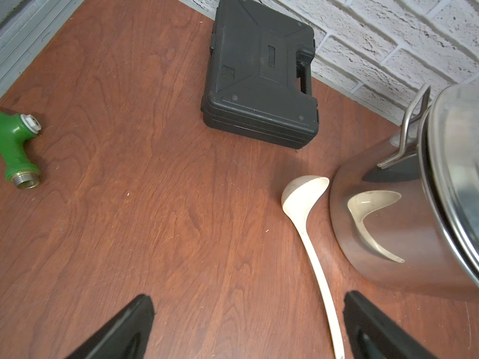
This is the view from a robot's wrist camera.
**Question:** If I want the jaws centered on the black case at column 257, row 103 vertically in the wrist view, how far up or down do I go?
**Answer:** 2.1 inches up.

**Question:** how far up or down should you move the gripper, in its own frame, to line up on the green fitting?
**Answer:** 1.5 inches up.

